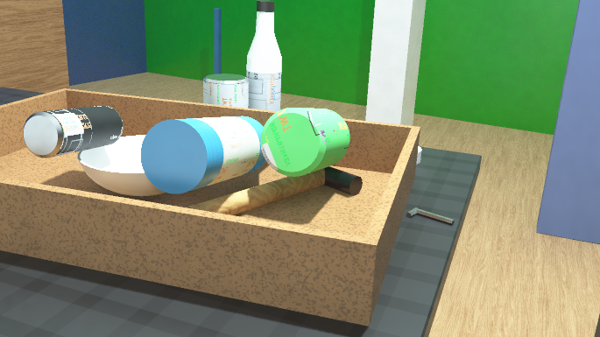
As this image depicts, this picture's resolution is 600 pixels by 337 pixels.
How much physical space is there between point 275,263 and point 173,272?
3.98 inches

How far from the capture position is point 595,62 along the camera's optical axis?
208.0 centimetres

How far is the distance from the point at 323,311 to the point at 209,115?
48.4 centimetres

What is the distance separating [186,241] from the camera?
0.509 metres

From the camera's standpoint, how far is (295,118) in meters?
0.644

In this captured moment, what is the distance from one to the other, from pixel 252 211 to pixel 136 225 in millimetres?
195

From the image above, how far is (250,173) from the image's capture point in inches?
32.21

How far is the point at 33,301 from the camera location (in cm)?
49.3

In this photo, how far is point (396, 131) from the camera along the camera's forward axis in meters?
0.823

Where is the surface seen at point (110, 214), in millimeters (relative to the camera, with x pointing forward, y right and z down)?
(524, -174, 43)

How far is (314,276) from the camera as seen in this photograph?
1.585ft

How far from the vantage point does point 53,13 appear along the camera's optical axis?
2.173 meters

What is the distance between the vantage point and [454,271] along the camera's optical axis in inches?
78.72

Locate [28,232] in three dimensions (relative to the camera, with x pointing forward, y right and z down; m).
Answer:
(0.559, -0.267, 0.063)

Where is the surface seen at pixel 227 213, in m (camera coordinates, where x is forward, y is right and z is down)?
(0.657, -0.083, 0.051)
